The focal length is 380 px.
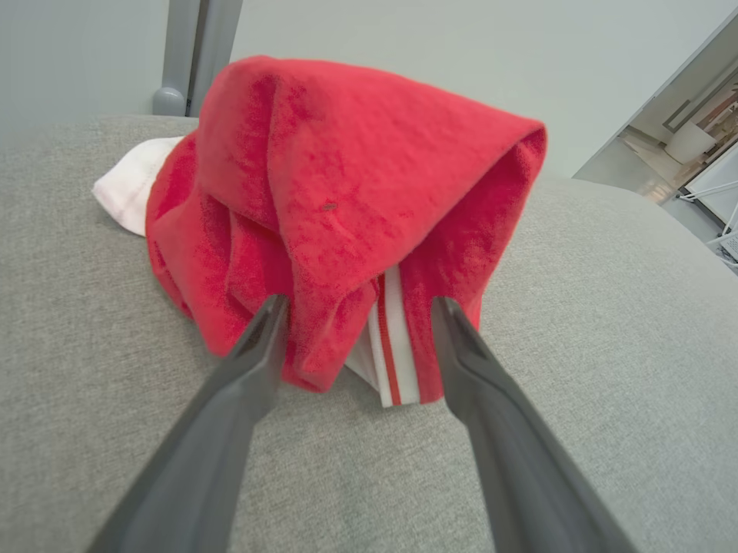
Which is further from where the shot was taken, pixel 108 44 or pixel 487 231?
pixel 108 44

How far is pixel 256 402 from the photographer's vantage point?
83 mm

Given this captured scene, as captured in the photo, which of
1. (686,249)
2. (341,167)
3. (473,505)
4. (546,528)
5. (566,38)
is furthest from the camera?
(566,38)

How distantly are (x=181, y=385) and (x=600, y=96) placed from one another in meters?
0.99

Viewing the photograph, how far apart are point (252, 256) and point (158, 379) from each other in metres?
0.07

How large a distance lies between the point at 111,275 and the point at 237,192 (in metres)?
0.10

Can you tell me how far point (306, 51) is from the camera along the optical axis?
0.51 metres

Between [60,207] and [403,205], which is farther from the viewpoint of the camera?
[60,207]

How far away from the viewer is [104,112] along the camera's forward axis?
1.527 feet

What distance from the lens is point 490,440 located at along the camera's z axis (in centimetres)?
7.0

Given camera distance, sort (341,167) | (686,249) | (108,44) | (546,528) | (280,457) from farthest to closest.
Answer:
(686,249)
(108,44)
(280,457)
(341,167)
(546,528)

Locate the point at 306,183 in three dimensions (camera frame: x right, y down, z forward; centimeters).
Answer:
(-1.5, -2.3, 9.1)

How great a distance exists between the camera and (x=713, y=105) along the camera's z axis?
339.5 centimetres

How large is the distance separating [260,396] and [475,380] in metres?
0.05

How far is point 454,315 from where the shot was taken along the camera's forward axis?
0.10m

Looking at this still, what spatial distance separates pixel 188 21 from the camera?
433 mm

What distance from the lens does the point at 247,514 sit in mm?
126

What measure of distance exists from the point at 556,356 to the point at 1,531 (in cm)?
28.0

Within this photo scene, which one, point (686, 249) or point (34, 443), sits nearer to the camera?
point (34, 443)

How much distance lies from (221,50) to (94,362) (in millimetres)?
474

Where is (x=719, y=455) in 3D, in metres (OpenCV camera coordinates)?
(0.251, 0.128, 0.273)

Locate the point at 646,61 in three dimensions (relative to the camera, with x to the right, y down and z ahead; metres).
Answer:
(0.579, -0.450, 0.792)

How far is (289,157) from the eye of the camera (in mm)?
94
